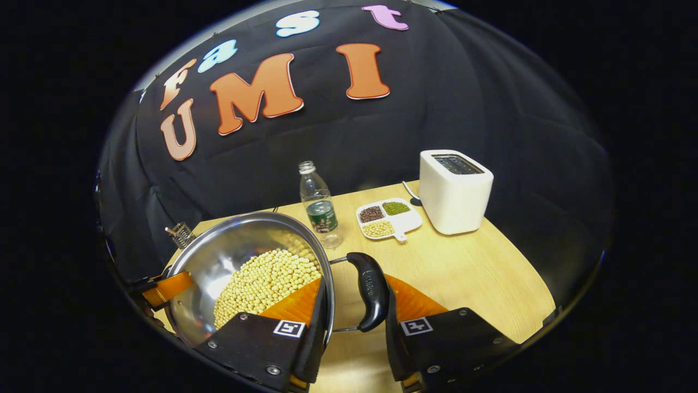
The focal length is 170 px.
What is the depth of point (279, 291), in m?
0.165
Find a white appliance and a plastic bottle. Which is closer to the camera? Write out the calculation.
White appliance: pixel (456, 179), depth ≈ 28.1 cm
Plastic bottle: pixel (316, 198), depth ≈ 33.5 cm
Depths: 28.1 < 33.5
Closer to the camera: white appliance
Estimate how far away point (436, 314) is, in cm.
6.4
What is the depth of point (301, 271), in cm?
18.6
